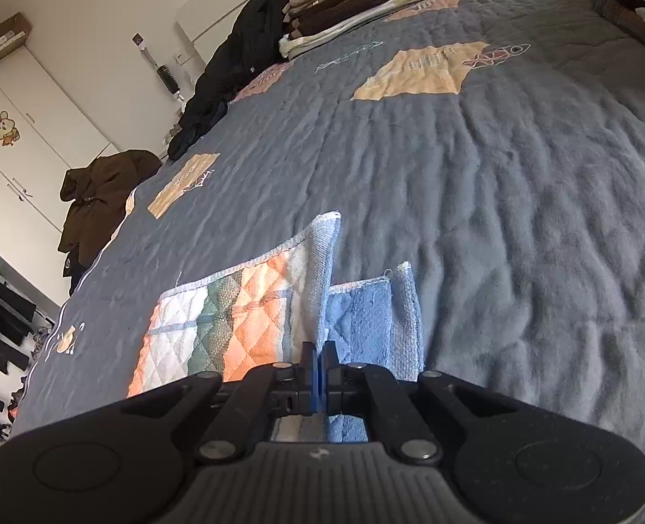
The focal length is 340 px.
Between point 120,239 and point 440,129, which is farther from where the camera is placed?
point 120,239

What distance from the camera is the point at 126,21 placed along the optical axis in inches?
51.88

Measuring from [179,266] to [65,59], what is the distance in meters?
2.314

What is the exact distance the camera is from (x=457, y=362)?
0.536 ft

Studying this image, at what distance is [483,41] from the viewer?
0.389m

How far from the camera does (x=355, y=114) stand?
42.2 centimetres

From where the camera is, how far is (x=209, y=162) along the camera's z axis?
65.1 cm

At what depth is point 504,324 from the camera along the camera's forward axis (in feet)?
0.526

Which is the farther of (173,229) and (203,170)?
(203,170)

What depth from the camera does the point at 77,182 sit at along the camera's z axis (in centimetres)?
101.2

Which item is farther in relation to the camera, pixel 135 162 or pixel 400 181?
pixel 135 162

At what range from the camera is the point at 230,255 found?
35.1 cm

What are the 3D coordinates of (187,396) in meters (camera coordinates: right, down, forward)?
(-0.033, 0.033, 0.074)

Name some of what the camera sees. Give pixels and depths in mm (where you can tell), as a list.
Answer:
- towel (229, 317)
- brown jacket (100, 192): 967 mm
- wardrobe (8, 132)

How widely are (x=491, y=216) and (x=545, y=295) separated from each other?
0.071 meters

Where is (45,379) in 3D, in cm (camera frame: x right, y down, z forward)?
(-54.1, 22.7, 47.9)

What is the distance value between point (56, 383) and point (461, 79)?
0.764 m

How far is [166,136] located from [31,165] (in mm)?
957
